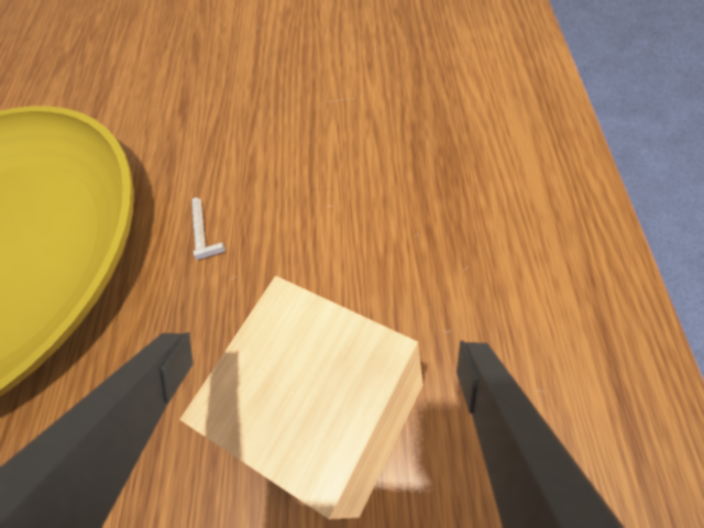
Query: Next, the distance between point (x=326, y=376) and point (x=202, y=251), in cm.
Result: ~13.5 centimeters
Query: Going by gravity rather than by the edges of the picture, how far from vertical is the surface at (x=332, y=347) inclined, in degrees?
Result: ~90°
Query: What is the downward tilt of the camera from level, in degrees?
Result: ~60°
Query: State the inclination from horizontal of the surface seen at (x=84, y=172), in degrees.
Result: ~20°
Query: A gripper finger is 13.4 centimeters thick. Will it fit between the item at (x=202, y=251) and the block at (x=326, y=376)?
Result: no
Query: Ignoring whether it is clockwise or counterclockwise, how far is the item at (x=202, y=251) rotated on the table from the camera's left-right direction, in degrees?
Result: ~76°
